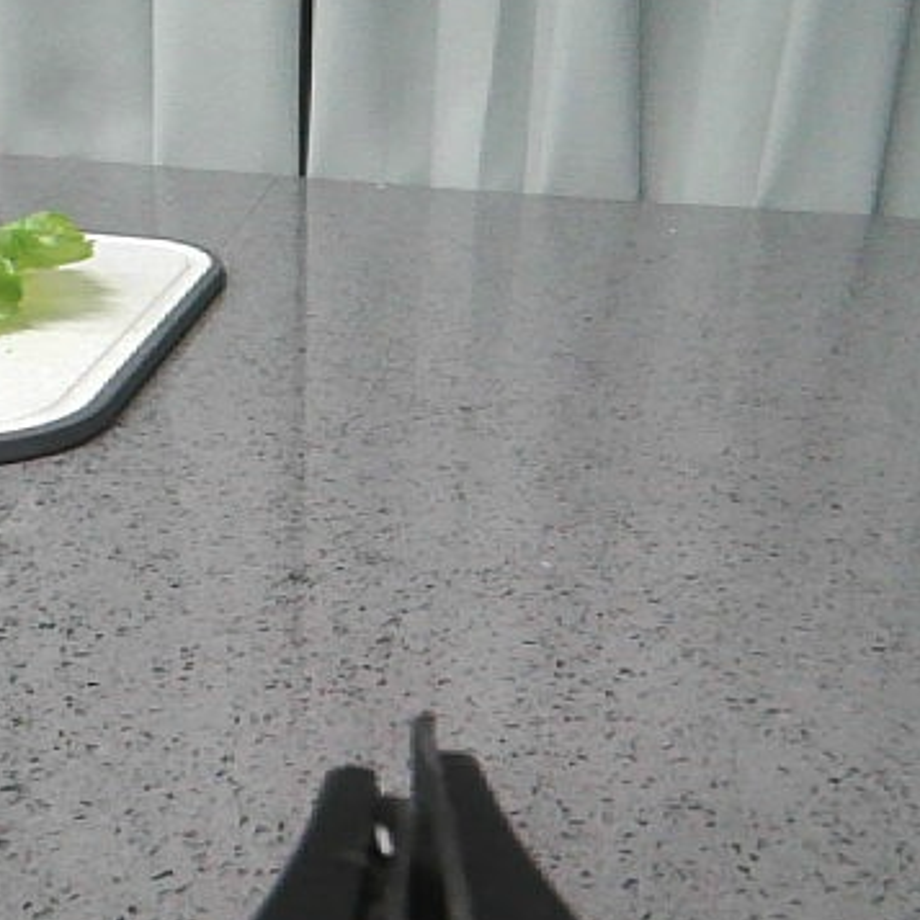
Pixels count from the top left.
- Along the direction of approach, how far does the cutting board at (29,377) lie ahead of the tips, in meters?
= 0.31
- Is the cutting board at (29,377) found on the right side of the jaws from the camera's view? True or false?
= False.
